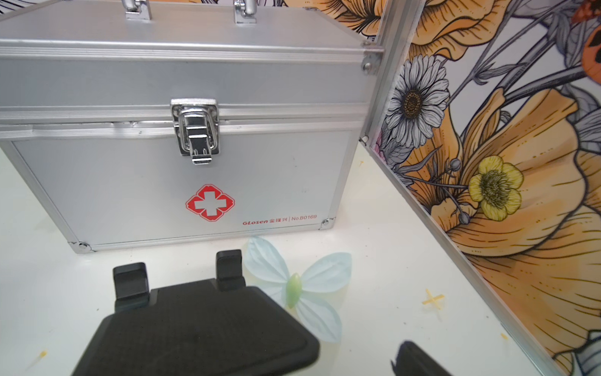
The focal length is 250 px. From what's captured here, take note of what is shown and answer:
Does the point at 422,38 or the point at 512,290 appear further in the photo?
the point at 422,38

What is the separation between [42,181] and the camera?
16.3cm

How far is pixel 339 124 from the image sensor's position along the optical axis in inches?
8.07

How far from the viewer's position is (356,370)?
0.587ft

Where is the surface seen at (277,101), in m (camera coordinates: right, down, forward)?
(-0.017, -0.055, 0.179)

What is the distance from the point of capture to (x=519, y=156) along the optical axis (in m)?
0.286

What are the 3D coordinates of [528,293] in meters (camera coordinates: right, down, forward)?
(0.232, 0.102, 0.284)

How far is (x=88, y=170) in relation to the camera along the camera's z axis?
168mm

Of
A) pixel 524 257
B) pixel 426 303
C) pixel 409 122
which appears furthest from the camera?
pixel 409 122

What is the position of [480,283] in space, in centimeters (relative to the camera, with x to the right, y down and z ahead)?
(16.8, 8.5, 25.7)

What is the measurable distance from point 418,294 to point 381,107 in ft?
1.122

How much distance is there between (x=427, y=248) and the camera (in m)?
0.277

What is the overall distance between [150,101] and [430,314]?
26.4 cm

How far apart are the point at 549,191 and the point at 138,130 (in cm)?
35.4

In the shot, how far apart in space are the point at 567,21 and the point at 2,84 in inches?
16.27

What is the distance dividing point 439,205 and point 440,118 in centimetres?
11.0

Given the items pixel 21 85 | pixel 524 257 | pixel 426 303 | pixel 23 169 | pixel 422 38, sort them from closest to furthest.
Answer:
pixel 21 85 → pixel 23 169 → pixel 426 303 → pixel 524 257 → pixel 422 38

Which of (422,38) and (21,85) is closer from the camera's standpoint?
(21,85)

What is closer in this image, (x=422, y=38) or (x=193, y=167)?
(x=193, y=167)

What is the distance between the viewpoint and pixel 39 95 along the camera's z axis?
0.443 ft

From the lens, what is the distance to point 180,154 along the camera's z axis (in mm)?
181

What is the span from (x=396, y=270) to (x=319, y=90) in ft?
0.560

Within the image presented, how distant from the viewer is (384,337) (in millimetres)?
201
